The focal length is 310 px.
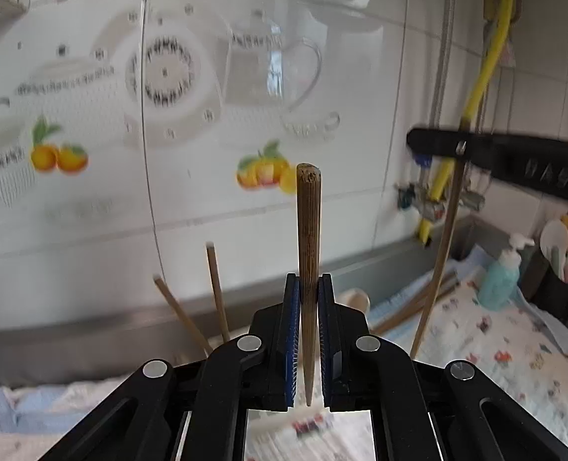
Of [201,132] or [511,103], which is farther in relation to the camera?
[511,103]

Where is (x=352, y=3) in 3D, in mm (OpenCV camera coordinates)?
(76, -270, 286)

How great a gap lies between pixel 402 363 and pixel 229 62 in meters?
0.30

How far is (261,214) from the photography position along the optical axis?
37.5cm

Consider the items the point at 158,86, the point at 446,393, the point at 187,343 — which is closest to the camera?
the point at 446,393

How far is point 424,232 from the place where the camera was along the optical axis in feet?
1.75

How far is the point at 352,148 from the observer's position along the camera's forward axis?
0.39 m

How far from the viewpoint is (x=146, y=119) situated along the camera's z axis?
0.26 meters

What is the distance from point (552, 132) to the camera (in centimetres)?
40.0

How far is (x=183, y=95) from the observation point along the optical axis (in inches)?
10.50

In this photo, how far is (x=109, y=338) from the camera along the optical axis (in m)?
0.32

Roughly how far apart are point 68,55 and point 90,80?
0.04 metres

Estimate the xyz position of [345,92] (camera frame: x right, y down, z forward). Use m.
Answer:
(0.073, -0.169, 0.343)

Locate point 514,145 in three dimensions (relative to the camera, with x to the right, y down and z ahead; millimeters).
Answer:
(95, -34, 97)

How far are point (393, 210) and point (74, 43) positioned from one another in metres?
0.50

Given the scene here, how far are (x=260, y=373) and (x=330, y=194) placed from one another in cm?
35.0

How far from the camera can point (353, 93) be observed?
1.147ft

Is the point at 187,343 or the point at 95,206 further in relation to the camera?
the point at 187,343

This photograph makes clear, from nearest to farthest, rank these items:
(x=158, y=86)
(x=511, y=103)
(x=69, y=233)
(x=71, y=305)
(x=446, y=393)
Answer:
1. (x=446, y=393)
2. (x=158, y=86)
3. (x=69, y=233)
4. (x=71, y=305)
5. (x=511, y=103)

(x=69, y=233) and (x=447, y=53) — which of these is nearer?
(x=69, y=233)

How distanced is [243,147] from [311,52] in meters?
0.13

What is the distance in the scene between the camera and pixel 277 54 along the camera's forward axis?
28.6 cm

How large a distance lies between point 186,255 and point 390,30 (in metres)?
0.39
